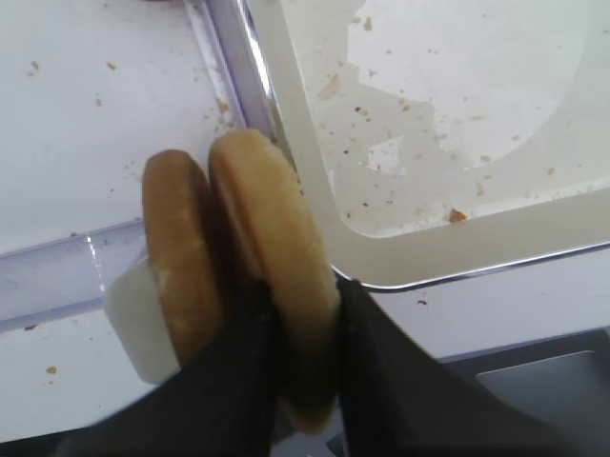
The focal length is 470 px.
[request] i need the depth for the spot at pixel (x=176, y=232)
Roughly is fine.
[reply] Around 11 cm
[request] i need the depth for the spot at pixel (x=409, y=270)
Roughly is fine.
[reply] Around 18 cm
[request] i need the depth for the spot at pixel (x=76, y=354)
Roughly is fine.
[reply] Around 22 cm
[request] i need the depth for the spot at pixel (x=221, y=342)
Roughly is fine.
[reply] Around 9 cm
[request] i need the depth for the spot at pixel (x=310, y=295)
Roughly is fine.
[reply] Around 10 cm
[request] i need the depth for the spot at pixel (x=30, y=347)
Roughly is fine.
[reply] Around 22 cm
